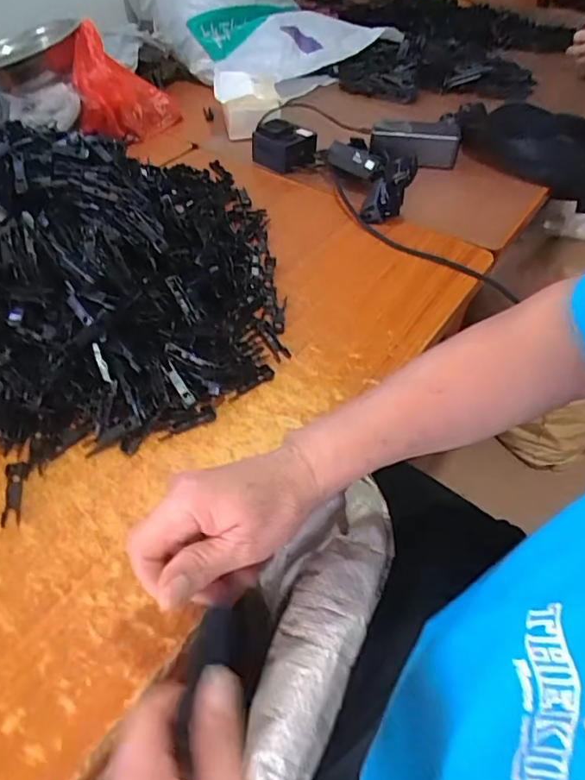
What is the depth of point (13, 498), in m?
0.420
